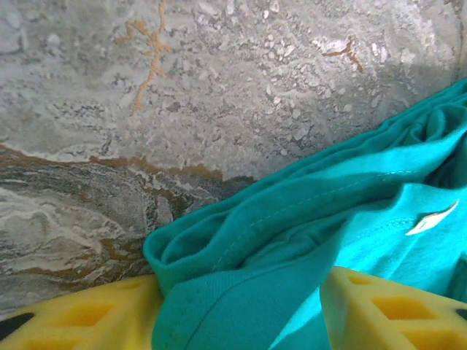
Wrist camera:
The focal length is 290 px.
The distance from the fingertips to the small white tag at (x=430, y=220) is 7.2 cm.
Aligning the fingers with the teal cloth at (x=241, y=265), as seen in the wrist camera, takes a vertical move of 1.6 cm up.
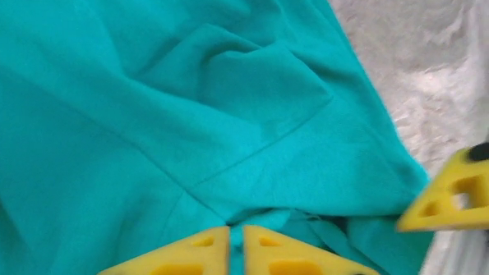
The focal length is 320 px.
The distance from the fingertips to the teal cloth at (x=208, y=124) is 5.6 cm.
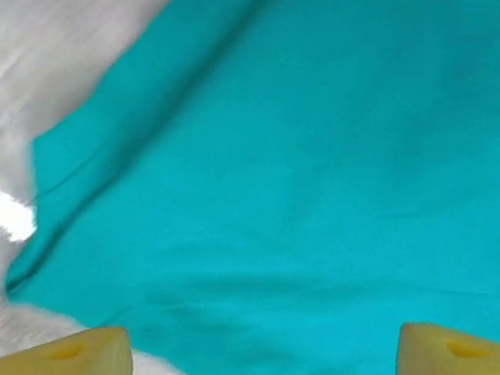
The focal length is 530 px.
The distance from the fingertips to the teal cloth at (x=400, y=113) is 11.1 cm.
